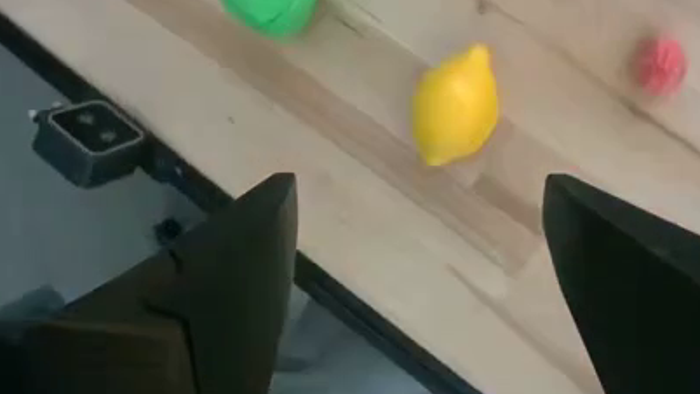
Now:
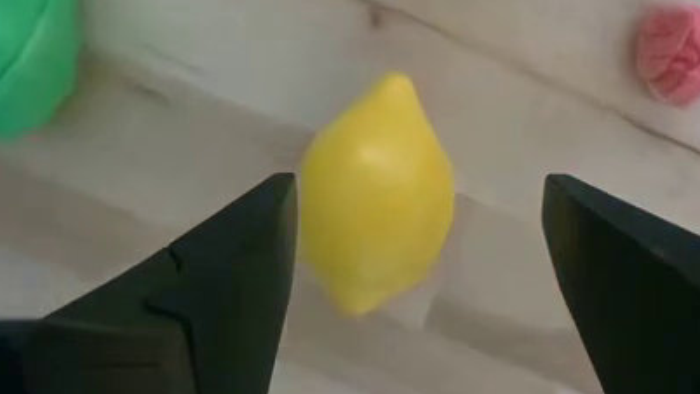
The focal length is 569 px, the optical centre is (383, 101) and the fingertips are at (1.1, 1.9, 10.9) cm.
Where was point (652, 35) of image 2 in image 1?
[643, 51]
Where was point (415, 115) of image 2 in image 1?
[485, 70]
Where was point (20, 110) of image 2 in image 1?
[289, 26]
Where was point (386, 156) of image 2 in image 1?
[464, 89]
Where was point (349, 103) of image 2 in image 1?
[449, 56]
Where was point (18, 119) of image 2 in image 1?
[288, 31]
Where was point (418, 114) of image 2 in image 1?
[487, 70]
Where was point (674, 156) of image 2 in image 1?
[647, 127]
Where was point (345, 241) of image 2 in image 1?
[433, 125]
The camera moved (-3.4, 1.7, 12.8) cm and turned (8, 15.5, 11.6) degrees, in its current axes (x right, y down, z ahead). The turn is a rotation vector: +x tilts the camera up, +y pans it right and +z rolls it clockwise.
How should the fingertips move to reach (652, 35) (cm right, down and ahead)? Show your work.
Same point in image 1: (643, 51)
Lens distortion: small
Corrected for the turn = (643, 51) rotated by (-8, -15.5, -11.6) degrees = (467, 99)
Disparity in x = 467 − 652 = -185 px
Pixels from centre = 467 − 383 = 84 px
Depth = (focal length × move right − pixels from centre × move ahead) / disparity = (569 × (-3.4) − 84 × 12.8) / (-185) = (-1934.6 − 1075.2) / (-185) = -3009.8 / (-185) = 16.3 cm
Right of the camera = (x − centre x) × depth / focal length = (652 − 383) × 16.3 / 569 = 7.7 cm
Down from the camera = (y − centre y) × depth / focal length = (35 − 101) × 16.3 / 569 = -1.9 cm
From the fingertips = (right, down, depth) − fingertips = (7.7, -1.9, 16.3) − (1.1, 1.9, 10.9) = (6.6, -3.8, 5.4) cm
If I closed now, would that point be between the fingertips? no
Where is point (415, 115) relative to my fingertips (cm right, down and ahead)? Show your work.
Same point in image 1: (485, 70)
Lens distortion: small
Corrected for the turn = (485, 70) rotated by (-8, -15.5, -11.6) degrees = (330, 145)
Disparity in x = 330 − 415 = -85 px
Pixels from centre = 330 − 383 = -53 px
Depth = (focal length × move right − pixels from centre × move ahead) / disparity = (569 × (-3.4) − (-53) × 12.8) / (-85) = (-1934.6 − (-678.4)) / (-85) = -1256.2 / (-85) = 14.8 cm
Right of the camera = (x − centre x) × depth / focal length = (415 − 383) × 14.8 / 569 = 0.8 cm
Down from the camera = (y − centre y) × depth / focal length = (115 − 101) × 14.8 / 569 = 0.4 cm
From the fingertips = (right, down, depth) − fingertips = (0.8, 0.4, 14.8) − (1.1, 1.9, 10.9) = (-0.3, -1.5, 3.9) cm
If I closed now, would that point be between the fingertips? no
